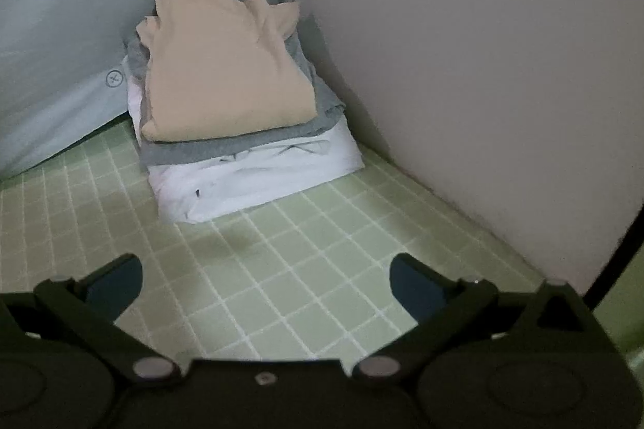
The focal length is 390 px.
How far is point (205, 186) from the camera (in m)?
0.397
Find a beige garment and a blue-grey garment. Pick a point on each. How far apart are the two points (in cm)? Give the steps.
Beige garment: pixel (222, 74), depth ≈ 41.4 cm
Blue-grey garment: pixel (328, 104), depth ≈ 43.4 cm
Gap across the image ≈ 12.3 cm
Depth gap = 43.4 − 41.4 = 2.0 cm
Total distance = √(gap across the image² + depth gap²) = √(12.3² + 2.0²) = 12.5 cm
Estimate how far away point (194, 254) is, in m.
0.384
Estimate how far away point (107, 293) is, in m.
0.102
